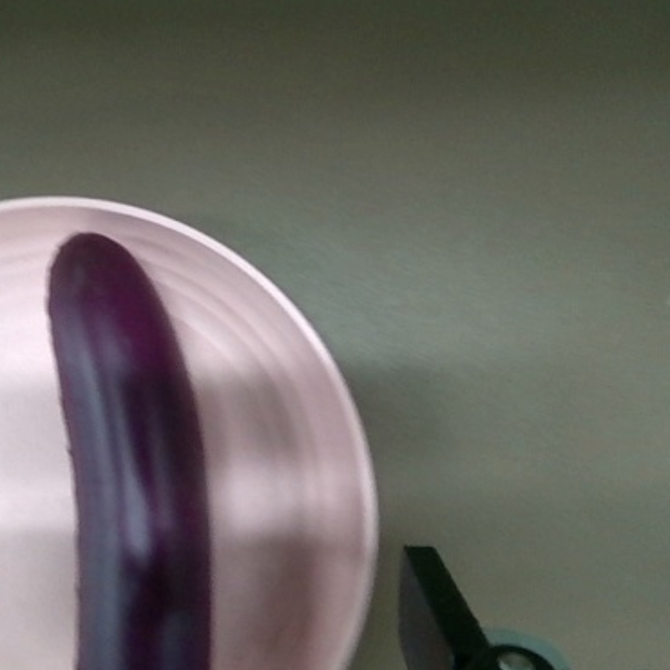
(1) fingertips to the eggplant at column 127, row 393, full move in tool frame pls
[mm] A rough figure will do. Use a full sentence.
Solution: From the current fingertip position, the eggplant is reached by moving 19 mm to the left, 34 mm up and 23 mm forward.
